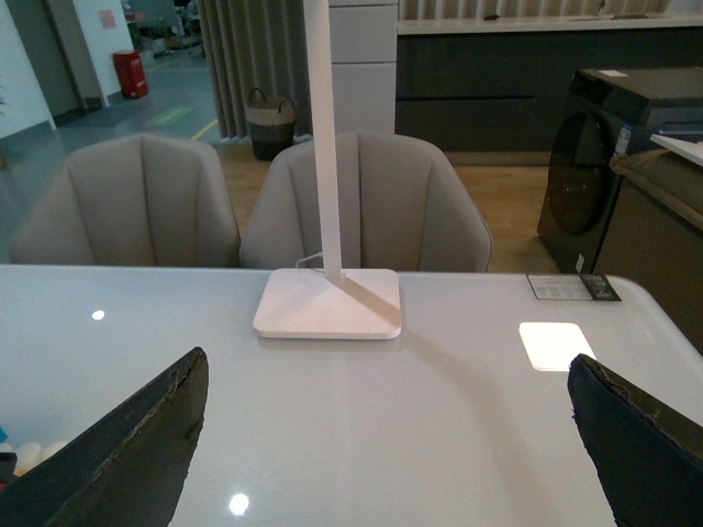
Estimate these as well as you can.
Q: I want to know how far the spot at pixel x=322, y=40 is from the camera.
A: 21.4 inches.
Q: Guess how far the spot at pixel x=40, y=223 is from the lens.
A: 36.0 inches.
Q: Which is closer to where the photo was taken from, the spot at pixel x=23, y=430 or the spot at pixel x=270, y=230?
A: The spot at pixel x=23, y=430.
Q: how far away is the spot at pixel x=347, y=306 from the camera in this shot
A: 27.2 inches.
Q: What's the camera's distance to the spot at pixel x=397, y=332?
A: 25.3 inches.
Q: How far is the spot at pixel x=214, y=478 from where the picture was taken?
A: 18.6 inches.
